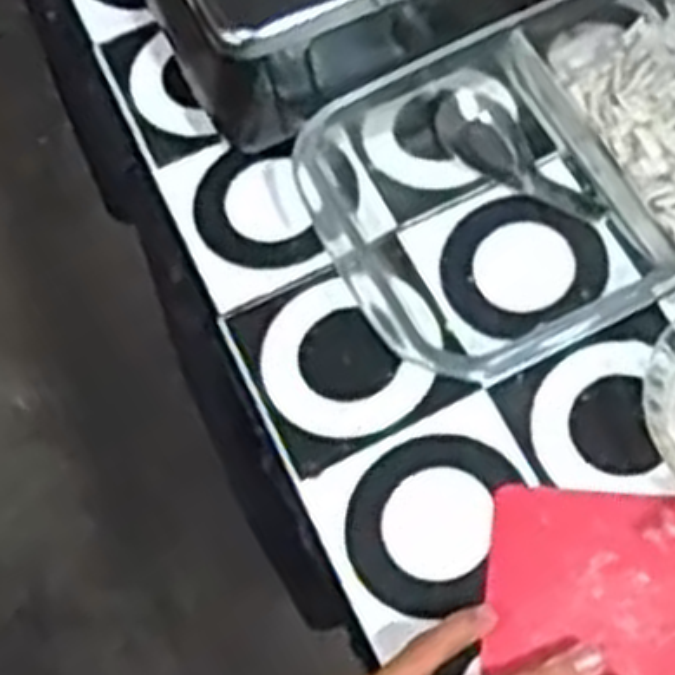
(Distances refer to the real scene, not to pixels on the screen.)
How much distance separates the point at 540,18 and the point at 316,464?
270 mm

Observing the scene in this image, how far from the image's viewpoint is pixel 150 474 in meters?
1.657

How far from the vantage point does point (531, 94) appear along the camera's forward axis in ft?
2.392

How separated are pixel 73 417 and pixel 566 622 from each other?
112.4 cm

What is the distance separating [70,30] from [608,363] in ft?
1.761

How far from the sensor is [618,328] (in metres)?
0.666

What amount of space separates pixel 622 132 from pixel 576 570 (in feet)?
0.758

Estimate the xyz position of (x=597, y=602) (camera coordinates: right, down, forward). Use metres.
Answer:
(0.117, 0.118, 0.603)

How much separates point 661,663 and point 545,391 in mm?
137

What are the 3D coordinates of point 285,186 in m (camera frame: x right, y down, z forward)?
(-0.028, -0.083, 0.735)

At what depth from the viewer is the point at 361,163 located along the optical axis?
0.715 meters

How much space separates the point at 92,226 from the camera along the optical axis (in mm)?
1720

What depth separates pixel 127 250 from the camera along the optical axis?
1664 millimetres

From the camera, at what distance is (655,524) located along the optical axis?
24.21 inches

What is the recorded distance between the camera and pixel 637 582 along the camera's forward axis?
605mm

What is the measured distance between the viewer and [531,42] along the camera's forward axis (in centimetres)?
71.9

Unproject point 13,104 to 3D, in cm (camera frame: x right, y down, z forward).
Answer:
(-44.1, -32.1, 186.3)

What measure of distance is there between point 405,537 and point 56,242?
119.4 cm
